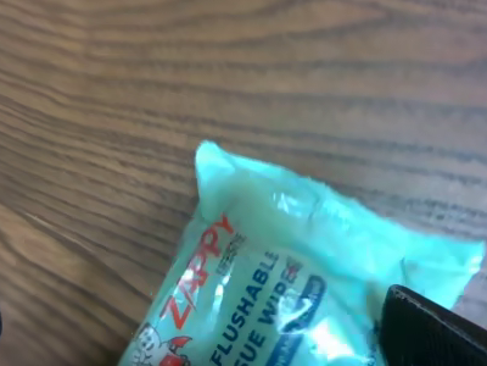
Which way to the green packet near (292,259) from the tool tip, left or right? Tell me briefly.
With respect to the fingers, the green packet near (292,259) is located on the right.
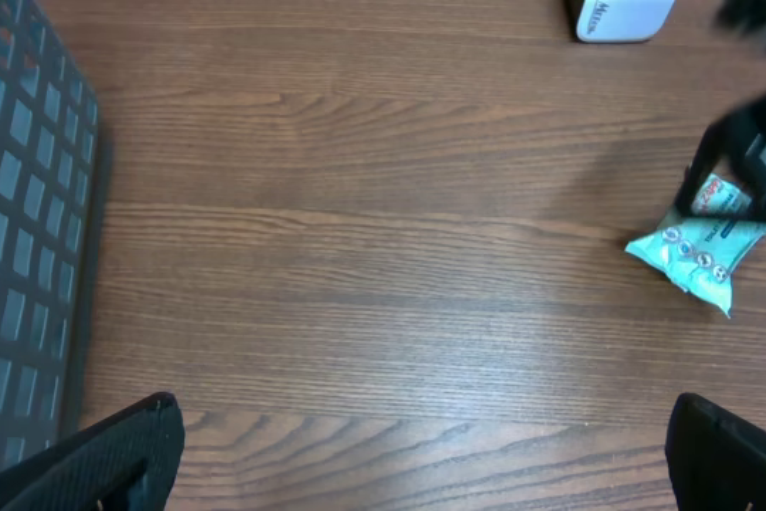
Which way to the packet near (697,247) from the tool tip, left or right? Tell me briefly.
With respect to the fingers, the packet near (697,247) is located on the right.
